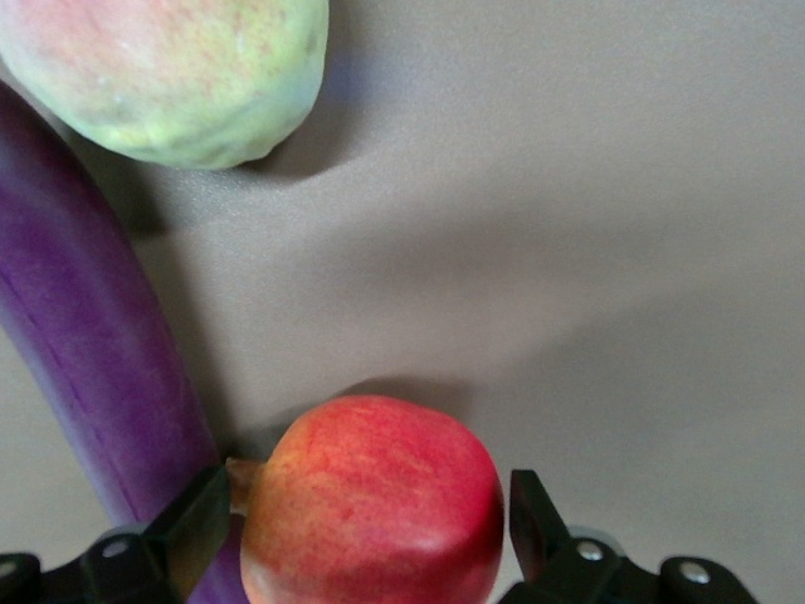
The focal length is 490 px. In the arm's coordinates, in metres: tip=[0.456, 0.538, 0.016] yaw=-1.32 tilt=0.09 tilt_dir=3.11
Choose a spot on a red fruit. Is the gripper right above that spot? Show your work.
Red fruit: pixel (377, 503)
Where the gripper would land: (373, 481)
Error right in the image ~ 0.005 m
Error up in the image ~ 0.018 m (as if seen from straight overhead; perspective puts the point's pixel below the landing spot)
Image right, in the arm's axes = (cos(yaw), sin(yaw)) = (cos(-1.32), sin(-1.32)) = (0.248, -0.969)
Image up, in the arm's axes = (-sin(yaw), cos(yaw)) = (0.969, 0.248)
Move = error right * image right + error up * image up = 0.005 * (0.248, -0.969) + 0.018 * (0.969, 0.248) = (0.019, 0.000) m
Target = tip + move = (0.456, 0.538) + (0.019, 0.000) = (0.475, 0.538) m
Length of the move = sqrt(0.019**2 + 0.000**2) = 0.019 m
Lined up (within 0.02 m)? 0.019 < 0.02, so yes
